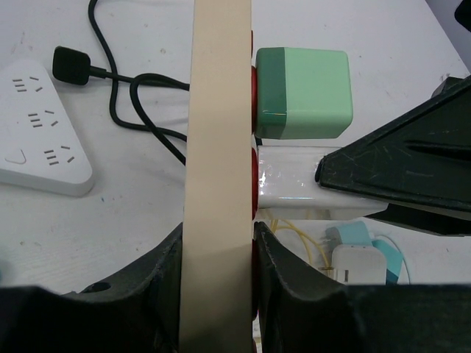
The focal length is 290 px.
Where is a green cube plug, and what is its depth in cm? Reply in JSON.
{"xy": [303, 84], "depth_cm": 13.2}
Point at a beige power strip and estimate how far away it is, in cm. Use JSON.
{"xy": [216, 301], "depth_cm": 10.8}
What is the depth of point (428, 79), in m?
0.551
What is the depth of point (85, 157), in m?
0.277
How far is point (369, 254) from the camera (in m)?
0.320
